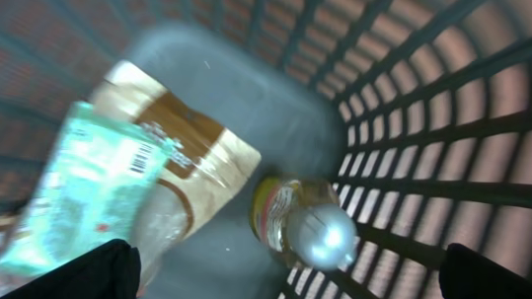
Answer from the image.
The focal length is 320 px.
1. Which of the bottle at (x=300, y=223) or the green packet at (x=108, y=159) survives longer if the picture is cropped upward from its bottom?
the green packet
2. If this photo were printed on thin paper and held up to a light, would the bottle at (x=300, y=223) look to the right or left of the green packet at (x=108, y=159) when seen from the front?
right
3. One person says the green packet at (x=108, y=159) is left of the bottle at (x=300, y=223) in the camera view; another says right. Which word did the correct person use: right or left?
left
4. If they were matching objects, which would take up more pixels in this wrist-camera shot, the bottle at (x=300, y=223) or the green packet at (x=108, y=159)?
the bottle
